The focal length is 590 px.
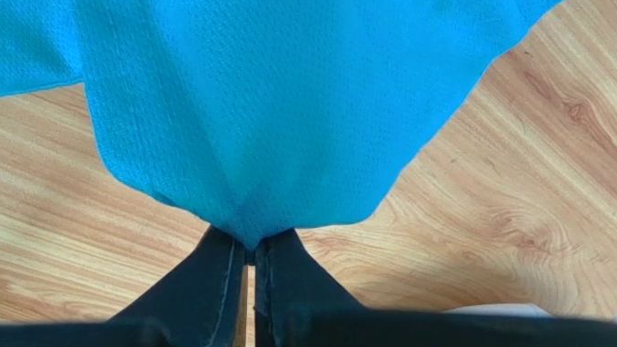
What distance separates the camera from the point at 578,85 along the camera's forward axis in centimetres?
23.4

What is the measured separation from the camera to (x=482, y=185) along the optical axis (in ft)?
0.827

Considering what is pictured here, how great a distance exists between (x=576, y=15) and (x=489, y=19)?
0.039 m

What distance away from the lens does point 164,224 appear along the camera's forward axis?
218mm

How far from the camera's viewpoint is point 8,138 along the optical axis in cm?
17.9

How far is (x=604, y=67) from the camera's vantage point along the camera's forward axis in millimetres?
232

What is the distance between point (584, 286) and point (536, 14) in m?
0.172

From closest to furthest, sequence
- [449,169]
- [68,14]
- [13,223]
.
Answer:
[68,14] < [13,223] < [449,169]

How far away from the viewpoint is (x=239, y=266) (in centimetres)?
10.1

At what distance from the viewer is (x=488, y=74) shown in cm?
21.7

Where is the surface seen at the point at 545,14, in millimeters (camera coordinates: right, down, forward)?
(81, -56, 209)

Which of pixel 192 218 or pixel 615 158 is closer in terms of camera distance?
pixel 192 218

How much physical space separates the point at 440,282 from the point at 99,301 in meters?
0.154

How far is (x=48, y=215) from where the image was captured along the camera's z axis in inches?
7.88

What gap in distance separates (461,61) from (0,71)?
0.147 meters

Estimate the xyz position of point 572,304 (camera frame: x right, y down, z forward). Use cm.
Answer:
(13.7, 6.8, 32.6)

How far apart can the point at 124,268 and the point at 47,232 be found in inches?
1.32

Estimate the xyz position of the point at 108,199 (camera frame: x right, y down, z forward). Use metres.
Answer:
(-0.072, 0.009, 0.204)

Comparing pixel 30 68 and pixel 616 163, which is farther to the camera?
pixel 616 163

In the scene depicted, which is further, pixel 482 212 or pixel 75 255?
pixel 482 212

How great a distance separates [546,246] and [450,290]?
0.161ft

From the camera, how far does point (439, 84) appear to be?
20.0 centimetres

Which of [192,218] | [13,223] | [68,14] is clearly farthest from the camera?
[192,218]
